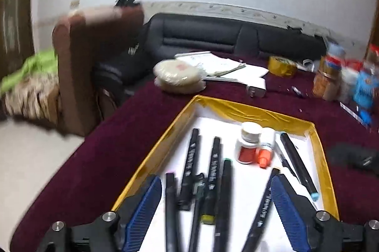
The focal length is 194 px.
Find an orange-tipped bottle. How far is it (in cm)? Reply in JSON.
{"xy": [265, 148], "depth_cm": 27.7}
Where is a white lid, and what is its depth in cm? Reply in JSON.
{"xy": [251, 129], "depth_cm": 25.3}
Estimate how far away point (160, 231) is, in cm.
17.4
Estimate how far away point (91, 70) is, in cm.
110.2
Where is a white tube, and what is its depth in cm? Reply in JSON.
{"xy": [278, 250], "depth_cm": 14.5}
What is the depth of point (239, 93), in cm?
47.3
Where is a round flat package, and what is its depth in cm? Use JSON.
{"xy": [178, 75], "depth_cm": 40.0}
